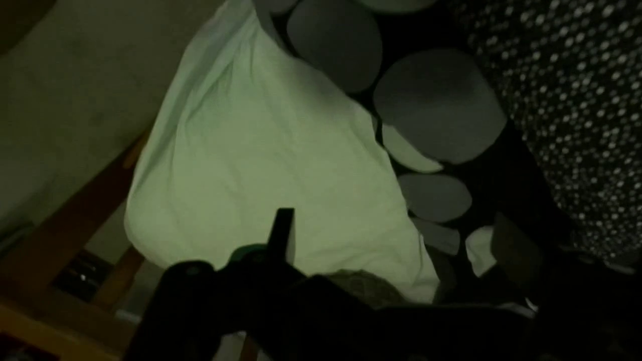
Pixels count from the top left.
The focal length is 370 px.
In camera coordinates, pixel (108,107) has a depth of 56 inches.
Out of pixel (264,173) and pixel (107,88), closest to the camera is pixel (264,173).
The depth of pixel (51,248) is 26 inches.
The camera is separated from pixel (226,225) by 24 inches.
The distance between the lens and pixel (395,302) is 24 inches.
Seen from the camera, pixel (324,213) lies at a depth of 22 inches.
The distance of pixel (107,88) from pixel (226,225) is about 43 inches.
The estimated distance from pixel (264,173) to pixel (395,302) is 12 inches.
